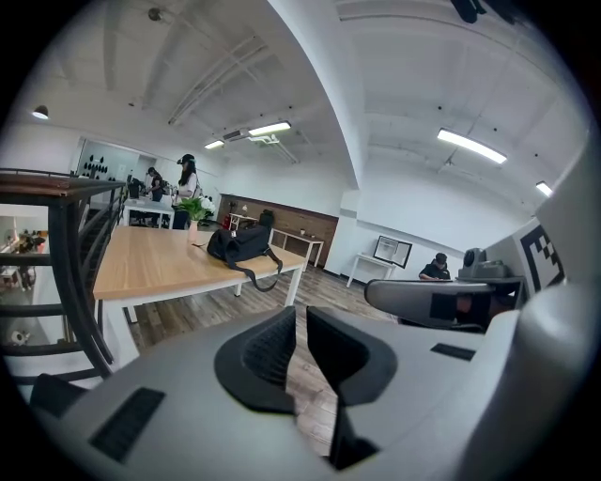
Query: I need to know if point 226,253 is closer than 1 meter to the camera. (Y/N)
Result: Y
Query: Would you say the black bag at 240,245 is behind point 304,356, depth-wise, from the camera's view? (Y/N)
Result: N
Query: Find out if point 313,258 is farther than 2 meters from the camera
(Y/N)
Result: Y
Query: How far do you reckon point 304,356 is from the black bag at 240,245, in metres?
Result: 1.02
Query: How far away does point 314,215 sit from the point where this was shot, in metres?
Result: 3.71
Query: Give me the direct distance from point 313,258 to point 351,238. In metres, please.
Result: 1.12
